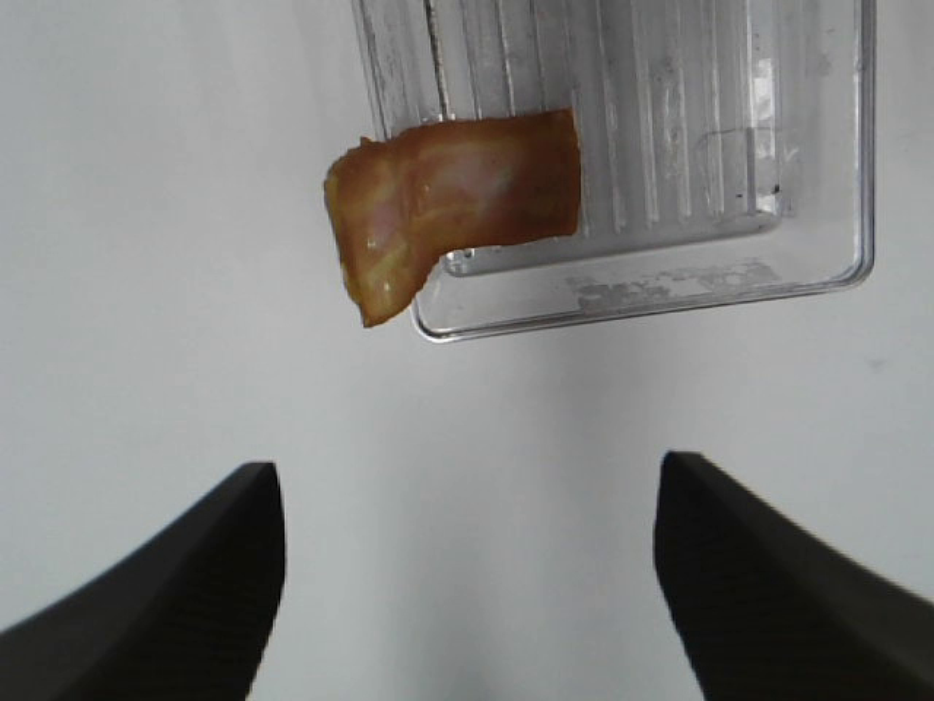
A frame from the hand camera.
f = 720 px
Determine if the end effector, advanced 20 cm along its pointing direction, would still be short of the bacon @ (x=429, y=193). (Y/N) N.
